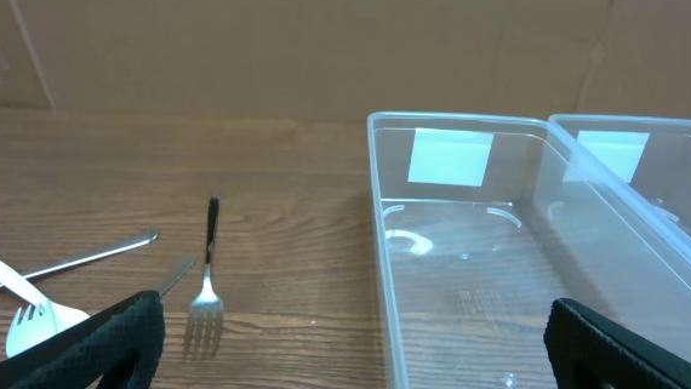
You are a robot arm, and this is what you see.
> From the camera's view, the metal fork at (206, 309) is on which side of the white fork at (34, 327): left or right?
right
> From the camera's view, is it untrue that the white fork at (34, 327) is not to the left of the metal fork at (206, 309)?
yes
